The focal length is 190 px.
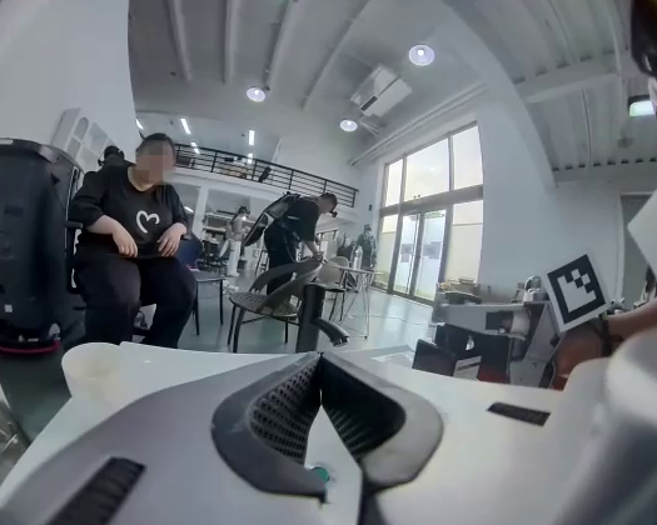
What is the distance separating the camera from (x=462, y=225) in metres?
3.638

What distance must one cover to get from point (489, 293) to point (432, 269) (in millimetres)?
1722

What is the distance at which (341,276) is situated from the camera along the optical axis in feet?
6.803

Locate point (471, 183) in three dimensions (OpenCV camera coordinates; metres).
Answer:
(3.114, -1.712, 3.445)

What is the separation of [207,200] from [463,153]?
22.849 ft

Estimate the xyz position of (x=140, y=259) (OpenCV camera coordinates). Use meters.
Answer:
(-0.827, -0.014, 0.620)

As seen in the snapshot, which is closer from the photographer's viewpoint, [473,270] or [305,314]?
[305,314]

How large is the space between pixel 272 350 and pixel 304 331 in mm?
1082

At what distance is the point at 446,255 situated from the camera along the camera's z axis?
390.9 centimetres

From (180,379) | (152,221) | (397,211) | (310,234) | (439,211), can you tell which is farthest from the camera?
(397,211)

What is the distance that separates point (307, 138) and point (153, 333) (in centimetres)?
679.8

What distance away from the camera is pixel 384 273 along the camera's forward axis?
18.592 feet

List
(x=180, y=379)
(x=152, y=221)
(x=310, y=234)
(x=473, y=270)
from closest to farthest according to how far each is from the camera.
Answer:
(x=180, y=379) → (x=152, y=221) → (x=310, y=234) → (x=473, y=270)

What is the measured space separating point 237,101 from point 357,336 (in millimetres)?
7114

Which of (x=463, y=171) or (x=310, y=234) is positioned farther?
(x=463, y=171)

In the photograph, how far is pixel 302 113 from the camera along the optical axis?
5342 mm

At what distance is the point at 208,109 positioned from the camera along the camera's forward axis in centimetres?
428.2

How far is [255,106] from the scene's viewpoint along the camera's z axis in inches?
188.14

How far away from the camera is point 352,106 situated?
5005 mm

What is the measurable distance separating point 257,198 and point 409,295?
5.303 metres

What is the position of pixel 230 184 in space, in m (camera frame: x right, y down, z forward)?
(-2.894, -2.357, 5.017)

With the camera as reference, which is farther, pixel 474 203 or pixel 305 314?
pixel 474 203

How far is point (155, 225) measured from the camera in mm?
688
